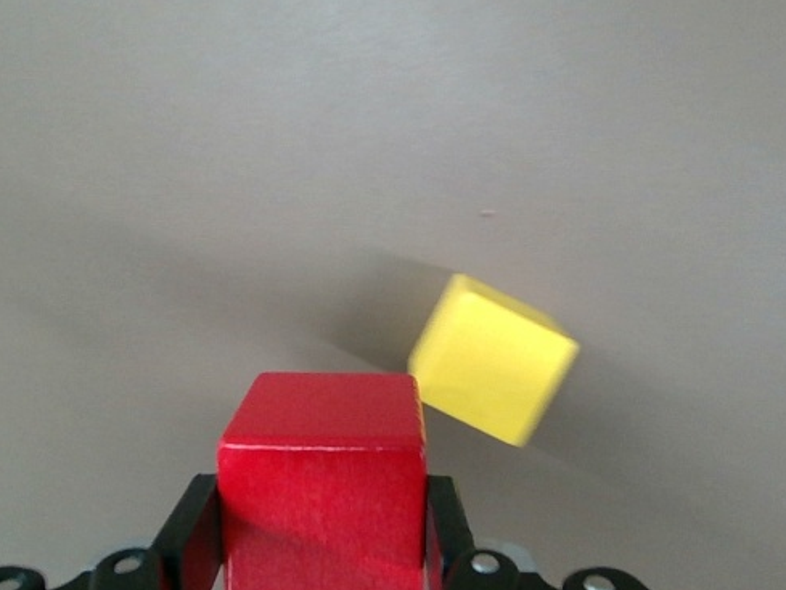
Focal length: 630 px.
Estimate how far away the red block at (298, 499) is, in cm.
15.0
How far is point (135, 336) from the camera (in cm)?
30.7
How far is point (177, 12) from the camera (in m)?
0.28
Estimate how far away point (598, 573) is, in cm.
10.8
